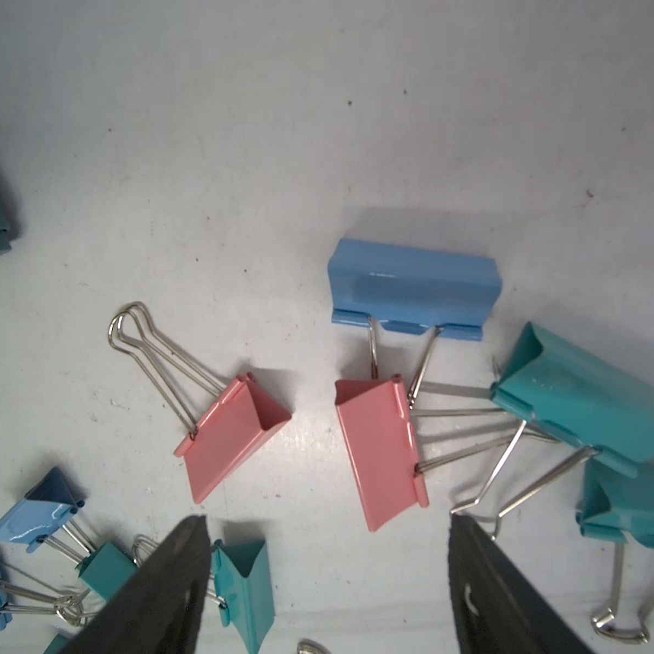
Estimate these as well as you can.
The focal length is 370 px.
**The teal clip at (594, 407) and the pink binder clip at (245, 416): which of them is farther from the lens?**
the pink binder clip

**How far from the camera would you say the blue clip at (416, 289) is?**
4.5 inches

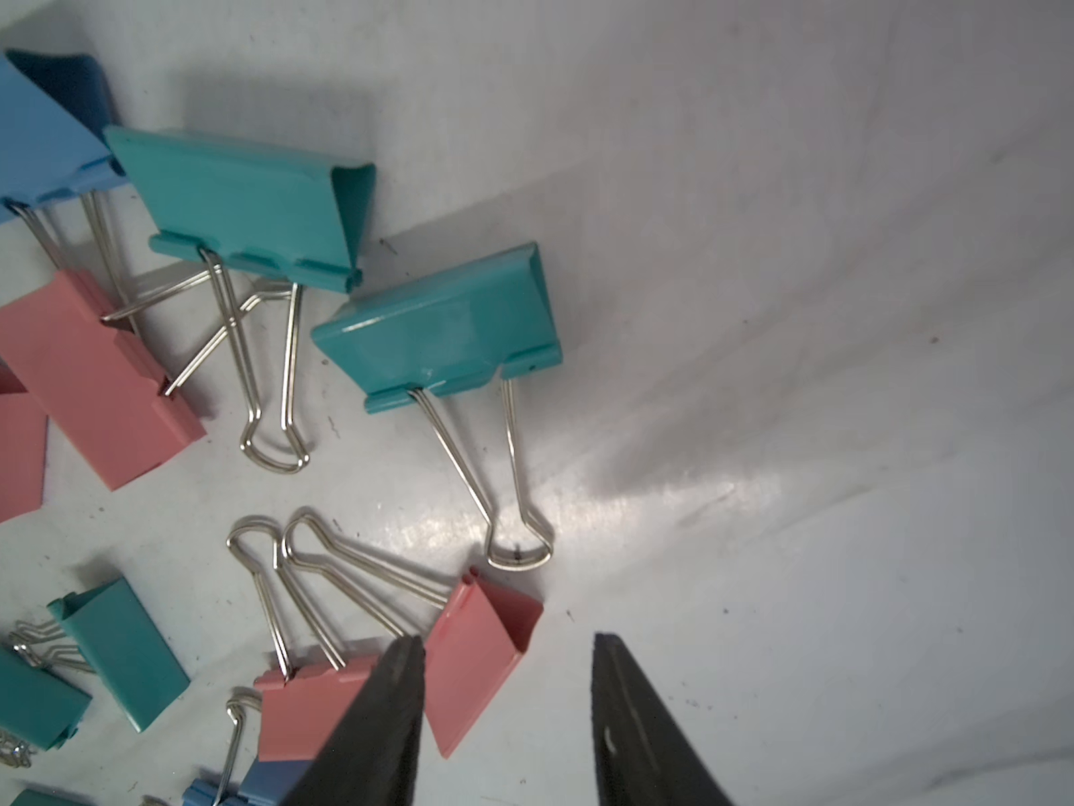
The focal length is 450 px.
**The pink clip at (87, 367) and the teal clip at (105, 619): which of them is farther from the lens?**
the teal clip

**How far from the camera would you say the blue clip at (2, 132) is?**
4.1 inches

